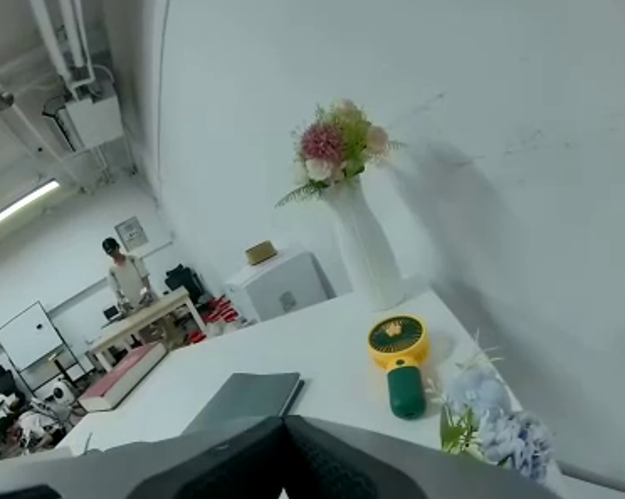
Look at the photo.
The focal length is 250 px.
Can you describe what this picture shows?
A tilted view from a gripper shows a white table with a vase of flowers, a handheld fan, books and blue flowers, while a person stands at another table in the background.

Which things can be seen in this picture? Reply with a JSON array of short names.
["vase of flowers", "handheld fan", "dark notebook", "thick red book", "blue flowers", "white table", "white cabinet", "person", "wooden table", "whiteboard", "ceiling light"]

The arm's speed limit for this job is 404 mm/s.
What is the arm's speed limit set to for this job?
The arm's speed limit is 404 mm/s.

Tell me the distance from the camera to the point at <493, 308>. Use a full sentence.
The point at <493, 308> sits 471 millimetres from the camera.

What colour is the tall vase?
The tall vase is white.

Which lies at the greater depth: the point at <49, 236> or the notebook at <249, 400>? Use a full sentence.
Seen from the camera, of the point at <49, 236> and the notebook at <249, 400> the further one is the point at <49, 236>.

